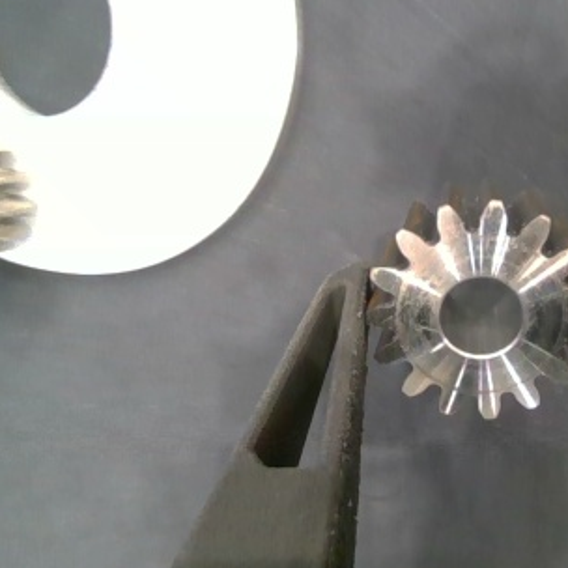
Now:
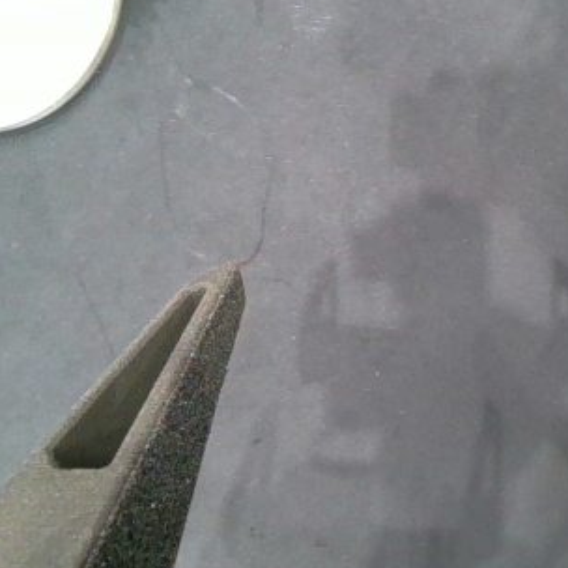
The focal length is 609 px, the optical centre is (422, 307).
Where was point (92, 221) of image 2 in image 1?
[190, 404]
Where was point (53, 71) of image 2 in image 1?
[169, 219]
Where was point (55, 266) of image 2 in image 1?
[134, 443]
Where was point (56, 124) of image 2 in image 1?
[163, 276]
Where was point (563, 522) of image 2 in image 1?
out of view
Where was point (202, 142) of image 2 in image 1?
hidden
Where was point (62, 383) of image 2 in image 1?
out of view
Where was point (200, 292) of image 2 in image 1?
on the gripper
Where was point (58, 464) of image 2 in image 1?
on the gripper
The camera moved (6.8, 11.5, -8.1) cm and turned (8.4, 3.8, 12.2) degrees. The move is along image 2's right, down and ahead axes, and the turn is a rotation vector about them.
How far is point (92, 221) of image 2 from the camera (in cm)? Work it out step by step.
Match in image 1: (190, 404)
Lens distortion: small
Corrected for the turn = (190, 404) rotated by (-8.4, -3.8, -12.2) degrees = (170, 557)
Parallax in y = 557 - 221 = 336 px
Pixels from centre = 557 - 307 = 250 px
Depth = (focal length * move down - pixels from centre * move ahead) / parallax = (609 * 11.5 - 250 * (-8.1)) / 336 = (7003.5 - (-2025)) / 336 = 9028.5 / 336 = 26.9 cm
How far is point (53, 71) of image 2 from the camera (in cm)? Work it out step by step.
Match in image 1: (169, 219)
Lens distortion: small
Corrected for the turn = (169, 219) rotated by (-8.4, -3.8, -12.2) degrees = (118, 368)
Parallax in y = 368 - 71 = 297 px
Pixels from centre = 368 - 307 = 61 px
Depth = (focal length * move down - pixels from centre * move ahead) / parallax = (609 * 11.5 - 61 * (-8.1)) / 297 = (7003.5 - (-494.1)) / 297 = 7497.6 / 297 = 25.2 cm
